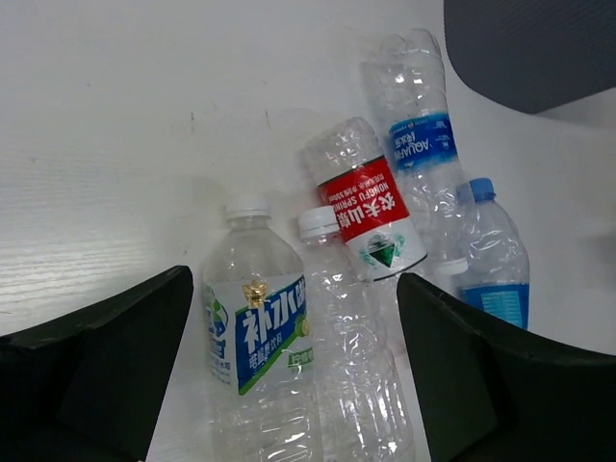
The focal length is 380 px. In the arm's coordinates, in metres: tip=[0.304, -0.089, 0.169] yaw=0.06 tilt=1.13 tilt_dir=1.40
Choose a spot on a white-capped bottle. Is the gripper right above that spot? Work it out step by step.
White-capped bottle: at (257, 337)
Going straight down, the gripper lands at: (227, 288)
Offset right in the image ≈ 0.019 m
Offset up in the image ≈ -0.030 m
Image right, in the arm's axes = (cos(yaw), sin(yaw)) = (cos(0.06), sin(0.06)) = (0.998, 0.060)
Image up, in the arm's axes = (-sin(yaw), cos(yaw)) = (-0.060, 0.998)
Move = offset right × image right + offset up × image up = 0.019 × (0.998, 0.060) + (-0.030) × (-0.060, 0.998) = (0.021, -0.029) m
Goal = tip + move = (0.304, -0.089) + (0.021, -0.029) = (0.325, -0.118) m
Distance to move = √(0.021² + (-0.029)²) = 0.036 m
Lined up (within 0.02 m)? 0.036 ≥ 0.02, so no
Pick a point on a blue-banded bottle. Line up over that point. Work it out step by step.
Blue-banded bottle: at (419, 144)
Going straight down, the gripper lands at: (227, 288)
Offset right in the image ≈ 0.170 m
Offset up in the image ≈ 0.135 m
Image right, in the arm's axes = (cos(yaw), sin(yaw)) = (cos(0.06), sin(0.06)) = (0.998, 0.060)
Image up, in the arm's axes = (-sin(yaw), cos(yaw)) = (-0.060, 0.998)
Move = offset right × image right + offset up × image up = 0.170 × (0.998, 0.060) + 0.135 × (-0.060, 0.998) = (0.162, 0.145) m
Goal = tip + move = (0.304, -0.089) + (0.162, 0.145) = (0.466, 0.056) m
Distance to move = √(0.162² + 0.145²) = 0.217 m
Lined up before moving (within 0.02 m)? 0.217 ≥ 0.02, so no
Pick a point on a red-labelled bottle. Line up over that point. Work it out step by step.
Red-labelled bottle: at (366, 207)
Going straight down, the gripper lands at: (227, 288)
Offset right in the image ≈ 0.108 m
Offset up in the image ≈ 0.068 m
Image right, in the arm's axes = (cos(yaw), sin(yaw)) = (cos(0.06), sin(0.06)) = (0.998, 0.060)
Image up, in the arm's axes = (-sin(yaw), cos(yaw)) = (-0.060, 0.998)
Move = offset right × image right + offset up × image up = 0.108 × (0.998, 0.060) + 0.068 × (-0.060, 0.998) = (0.104, 0.074) m
Goal = tip + move = (0.304, -0.089) + (0.104, 0.074) = (0.408, -0.015) m
Distance to move = √(0.104² + 0.074²) = 0.128 m
Lined up before moving (within 0.02 m)? 0.128 ≥ 0.02, so no
